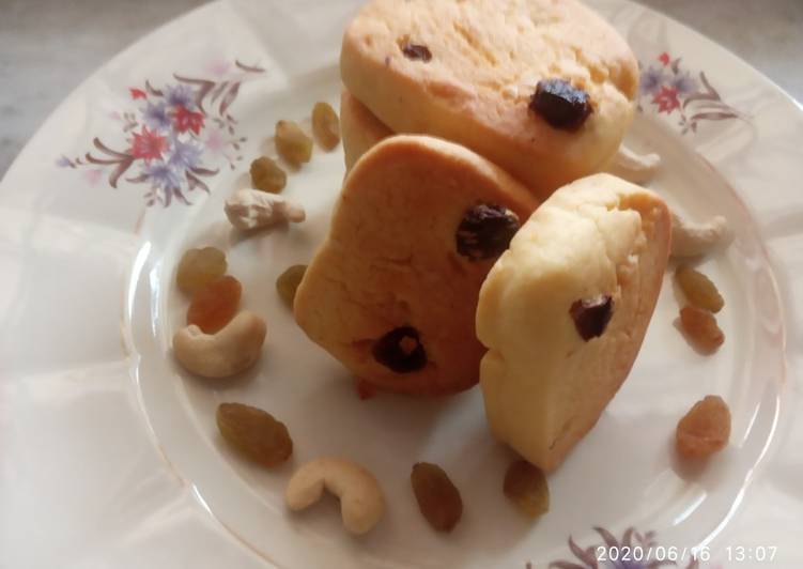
Operator: need width of the cashew nut located at <340, 486>
Measure in inches.
Robot: ~0.5 in
Operator: Ignore everything else; how wide is the raisin embedded in biscuit located at <485, 231>, in inches?
Robot: ~0.4 in
Operator: Let's figure out how wide the dried fruit piece located at <255, 433> is. Measure in inches.
Robot: ~0.4 in
Operator: Report the depth value at the cashew nut located at <340, 486>. Measure in inches.
Robot: ~10.8 in
